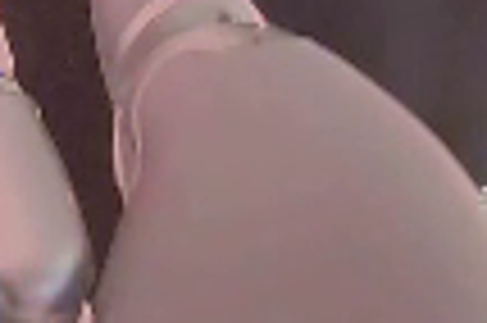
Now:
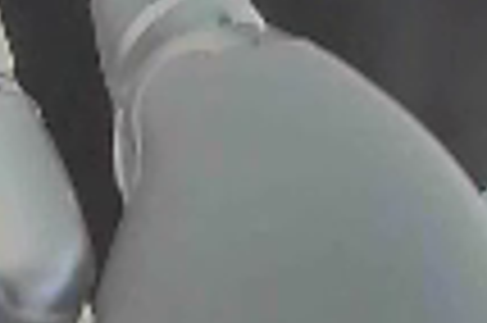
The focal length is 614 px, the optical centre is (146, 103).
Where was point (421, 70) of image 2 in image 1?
[422, 62]
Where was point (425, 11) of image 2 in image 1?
[427, 3]
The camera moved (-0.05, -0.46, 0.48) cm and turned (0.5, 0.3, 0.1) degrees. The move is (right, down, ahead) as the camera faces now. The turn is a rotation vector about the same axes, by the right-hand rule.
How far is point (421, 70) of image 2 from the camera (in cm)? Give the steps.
In image 1: (422, 62)
Lens distortion: too large to triangulate
Depth by eye ~ 109.8 cm
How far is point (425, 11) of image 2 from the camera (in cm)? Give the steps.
In image 1: (427, 3)
Lens distortion: too large to triangulate
Depth by eye ~ 105.0 cm
